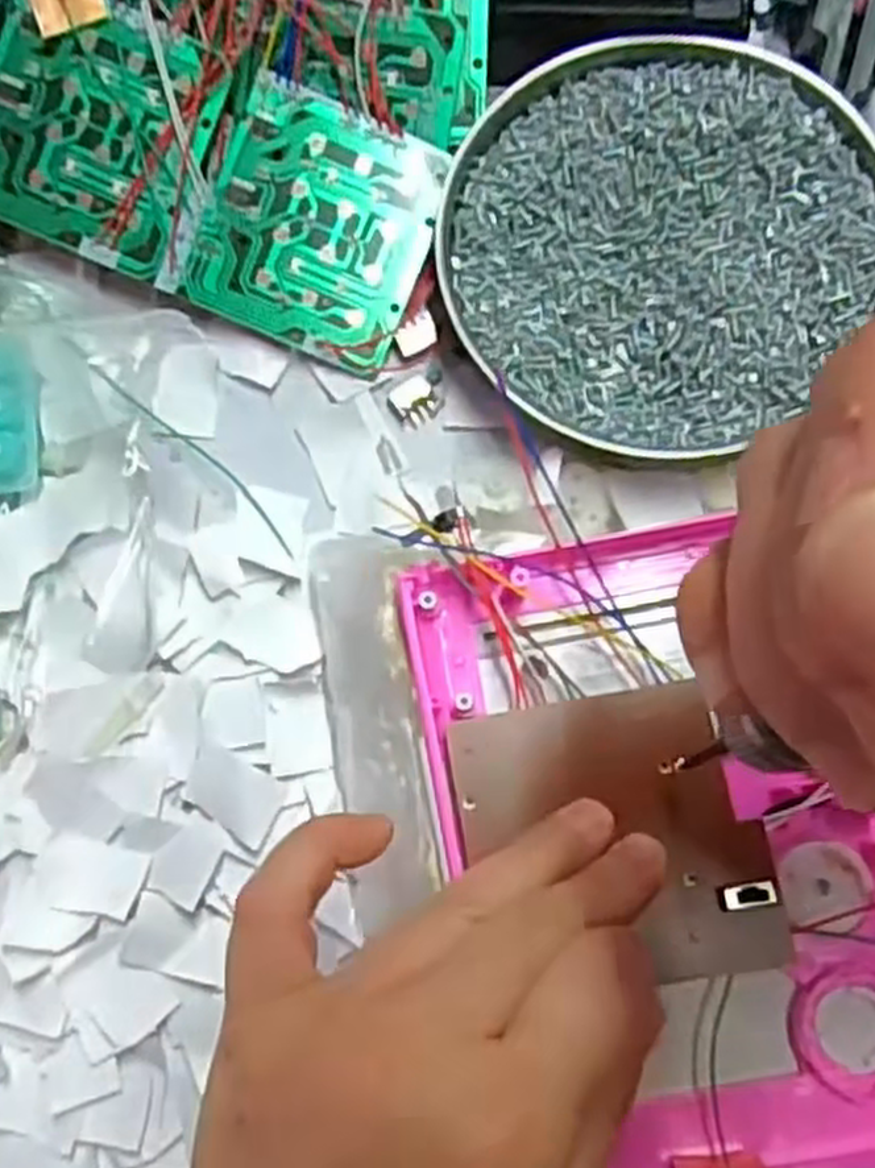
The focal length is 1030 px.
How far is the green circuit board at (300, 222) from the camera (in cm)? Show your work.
Edge pixels: (364, 115), (274, 340)
Actual size ≈ 7.5 cm
Size in pixels = √((364 − 274)² + (340 − 115)²) = 242 px
Depth = focal length × actual size ÷ size in pixels = 1030 × 7.5 ÷ 242 = 31.9 cm
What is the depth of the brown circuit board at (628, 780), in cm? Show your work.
Edge pixels: (467, 860), (735, 816)
Actual size ≈ 6.8 cm
Size in pixels = √((735 − 467)² + (860 − 816)²) = 272 px
Depth = focal length × actual size ÷ size in pixels = 1030 × 6.8 ÷ 272 = 25.8 cm
